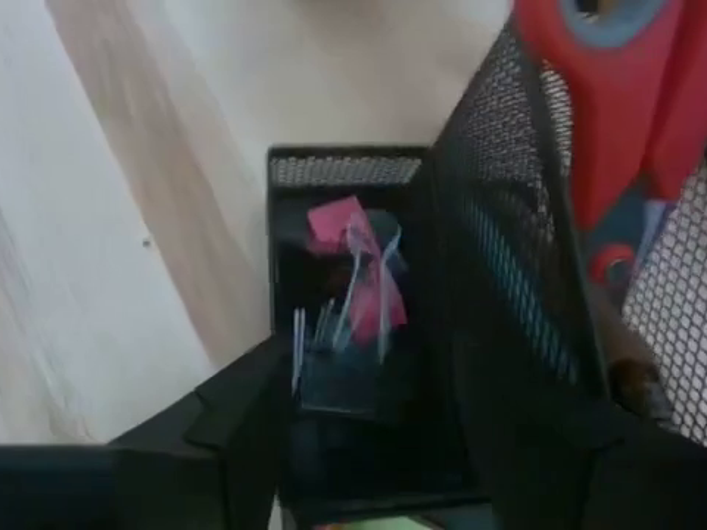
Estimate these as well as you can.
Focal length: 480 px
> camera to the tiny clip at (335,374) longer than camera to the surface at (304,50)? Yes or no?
no
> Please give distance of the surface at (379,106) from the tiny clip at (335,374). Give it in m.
0.115
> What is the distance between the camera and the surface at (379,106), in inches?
8.1
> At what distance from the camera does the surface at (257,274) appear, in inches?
7.0
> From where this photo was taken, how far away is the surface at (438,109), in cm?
21.0
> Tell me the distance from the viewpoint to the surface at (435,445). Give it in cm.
16.0
